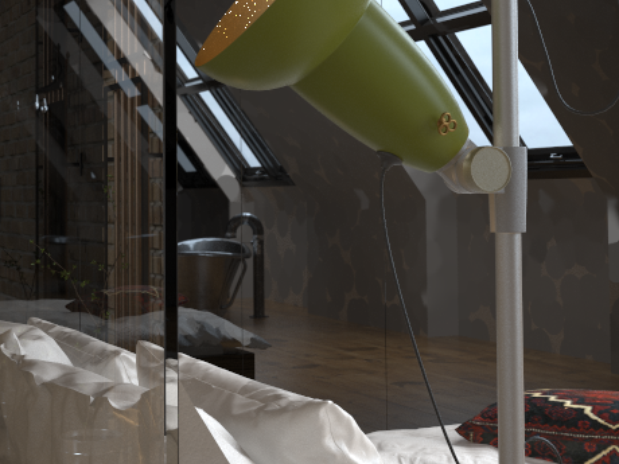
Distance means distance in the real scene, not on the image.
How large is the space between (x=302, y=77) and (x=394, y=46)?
0.08 metres

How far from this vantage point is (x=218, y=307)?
479 centimetres

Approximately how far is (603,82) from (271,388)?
4.19 meters

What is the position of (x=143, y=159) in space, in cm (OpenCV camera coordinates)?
(-11, -5, 82)

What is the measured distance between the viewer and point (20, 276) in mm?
1163

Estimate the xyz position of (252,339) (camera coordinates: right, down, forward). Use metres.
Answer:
(-0.23, 0.43, 4.86)

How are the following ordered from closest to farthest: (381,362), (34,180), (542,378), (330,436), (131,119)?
(131,119) < (34,180) < (330,436) < (381,362) < (542,378)

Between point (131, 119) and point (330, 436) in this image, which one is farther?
point (330, 436)

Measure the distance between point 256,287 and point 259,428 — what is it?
325 cm

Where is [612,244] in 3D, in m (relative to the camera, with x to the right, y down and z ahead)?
(1.41, 0.05, 5.66)

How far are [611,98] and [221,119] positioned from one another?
77.9 inches

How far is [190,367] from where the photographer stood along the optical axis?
6.62 ft

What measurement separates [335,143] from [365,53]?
406cm

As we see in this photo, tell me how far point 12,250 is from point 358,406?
13.1 ft

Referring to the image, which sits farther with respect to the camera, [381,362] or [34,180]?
[381,362]

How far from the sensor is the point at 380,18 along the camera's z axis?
3.16ft

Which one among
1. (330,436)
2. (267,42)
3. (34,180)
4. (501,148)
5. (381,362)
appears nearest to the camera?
(267,42)

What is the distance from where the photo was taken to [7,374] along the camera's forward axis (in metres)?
1.22

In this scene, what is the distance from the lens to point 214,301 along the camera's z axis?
15.7ft

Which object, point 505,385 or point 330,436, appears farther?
point 330,436

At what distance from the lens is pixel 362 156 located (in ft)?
16.6

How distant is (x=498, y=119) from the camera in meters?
1.05

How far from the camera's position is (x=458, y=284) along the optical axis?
5288 millimetres
